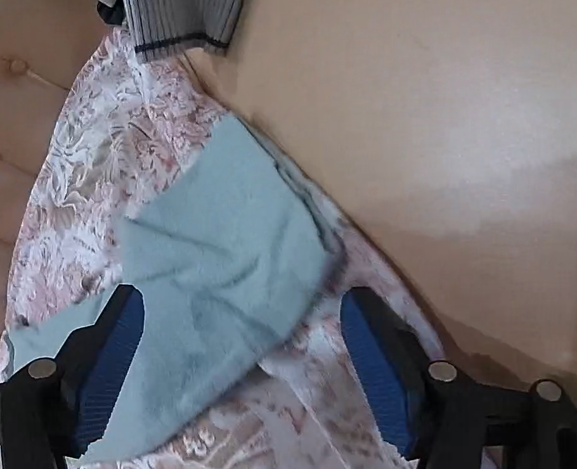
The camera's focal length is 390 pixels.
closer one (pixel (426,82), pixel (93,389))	Pixel (93,389).
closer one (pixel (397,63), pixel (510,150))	Pixel (510,150).
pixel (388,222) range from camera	4.9 inches.
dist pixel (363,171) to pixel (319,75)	1.7 inches.
